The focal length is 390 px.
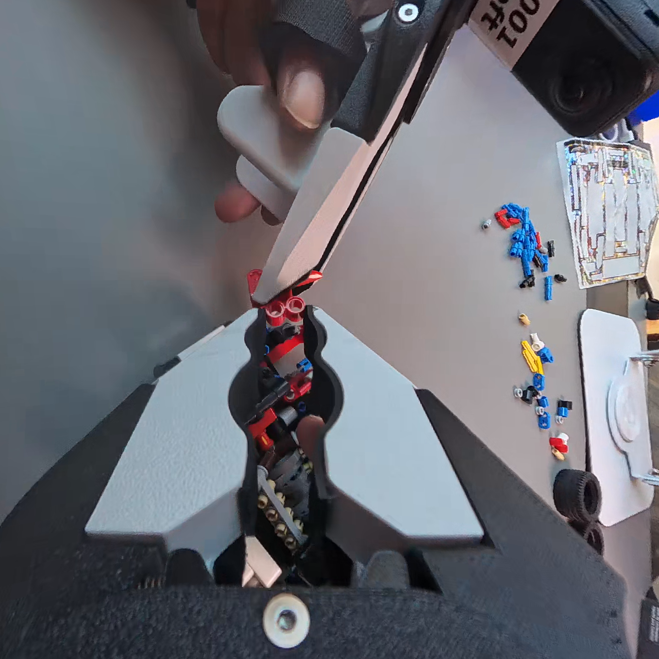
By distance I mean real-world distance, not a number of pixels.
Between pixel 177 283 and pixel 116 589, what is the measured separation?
14.9 cm

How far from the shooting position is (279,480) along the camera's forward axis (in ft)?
0.548

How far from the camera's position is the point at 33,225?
5.79 inches

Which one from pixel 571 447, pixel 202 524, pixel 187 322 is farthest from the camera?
pixel 571 447

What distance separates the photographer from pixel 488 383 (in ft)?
1.090

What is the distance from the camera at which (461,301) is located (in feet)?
1.057

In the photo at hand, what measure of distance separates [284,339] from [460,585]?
0.428 feet

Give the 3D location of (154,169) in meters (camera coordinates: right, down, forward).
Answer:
(-0.085, -0.076, 0.182)

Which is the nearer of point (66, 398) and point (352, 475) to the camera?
point (352, 475)

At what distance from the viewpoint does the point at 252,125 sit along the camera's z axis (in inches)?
5.59

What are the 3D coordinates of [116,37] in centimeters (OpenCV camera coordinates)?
(-10.1, -13.6, 17.9)

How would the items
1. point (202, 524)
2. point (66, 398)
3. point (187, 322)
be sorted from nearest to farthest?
point (202, 524)
point (66, 398)
point (187, 322)

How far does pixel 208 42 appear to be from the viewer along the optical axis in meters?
0.169

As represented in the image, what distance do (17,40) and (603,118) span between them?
242 millimetres

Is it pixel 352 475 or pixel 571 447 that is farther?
pixel 571 447

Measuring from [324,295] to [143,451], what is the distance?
173mm

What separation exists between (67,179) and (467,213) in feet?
0.956

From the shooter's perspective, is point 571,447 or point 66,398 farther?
point 571,447

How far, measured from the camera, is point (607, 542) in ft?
1.411

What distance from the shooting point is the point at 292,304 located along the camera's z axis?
0.504ft

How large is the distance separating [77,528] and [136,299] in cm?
12.8

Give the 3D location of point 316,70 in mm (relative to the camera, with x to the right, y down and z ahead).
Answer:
(-5, -84, 131)

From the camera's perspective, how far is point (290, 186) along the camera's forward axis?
141 millimetres
